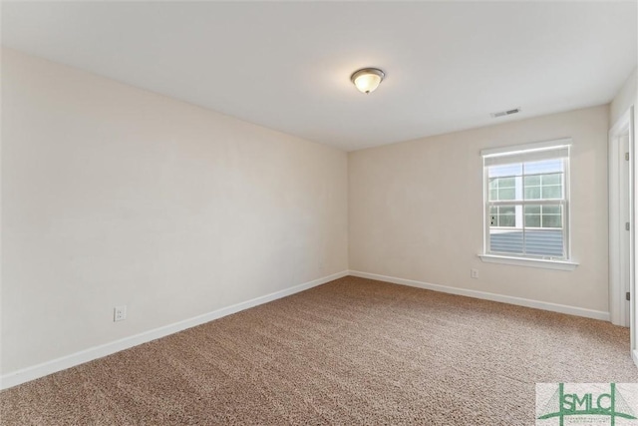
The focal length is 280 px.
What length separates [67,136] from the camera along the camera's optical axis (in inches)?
88.2

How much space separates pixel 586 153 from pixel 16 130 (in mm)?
5435

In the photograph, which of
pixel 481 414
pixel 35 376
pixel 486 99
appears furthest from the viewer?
pixel 486 99

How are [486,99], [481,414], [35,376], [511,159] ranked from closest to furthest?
[481,414], [35,376], [486,99], [511,159]

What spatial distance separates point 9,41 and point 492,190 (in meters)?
5.08

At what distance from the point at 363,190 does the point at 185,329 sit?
3566 millimetres

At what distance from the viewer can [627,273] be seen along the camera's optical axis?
2881 millimetres

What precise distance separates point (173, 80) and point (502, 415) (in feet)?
11.7

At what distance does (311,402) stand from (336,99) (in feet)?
8.95

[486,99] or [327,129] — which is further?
[327,129]

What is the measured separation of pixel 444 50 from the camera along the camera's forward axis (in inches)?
80.7

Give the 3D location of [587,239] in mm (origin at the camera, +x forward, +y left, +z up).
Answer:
(3195, -3118, -312)

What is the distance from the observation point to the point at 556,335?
8.96ft

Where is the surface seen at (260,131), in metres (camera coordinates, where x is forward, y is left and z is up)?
(3.79, 0.80, 1.12)

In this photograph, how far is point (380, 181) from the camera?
489 cm

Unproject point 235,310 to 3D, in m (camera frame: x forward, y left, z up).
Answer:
(3.44, 1.04, -1.22)

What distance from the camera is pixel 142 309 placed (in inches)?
105

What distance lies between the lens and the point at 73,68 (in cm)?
228

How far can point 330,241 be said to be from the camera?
16.4 ft

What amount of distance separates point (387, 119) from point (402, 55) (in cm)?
146

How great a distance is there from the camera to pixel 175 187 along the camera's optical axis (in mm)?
2918

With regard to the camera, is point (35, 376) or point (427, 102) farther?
point (427, 102)

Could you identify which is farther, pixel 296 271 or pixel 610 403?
pixel 296 271
